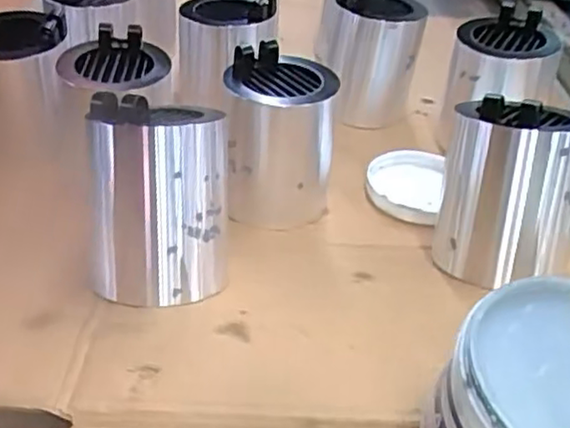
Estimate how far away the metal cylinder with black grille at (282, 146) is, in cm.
51.3
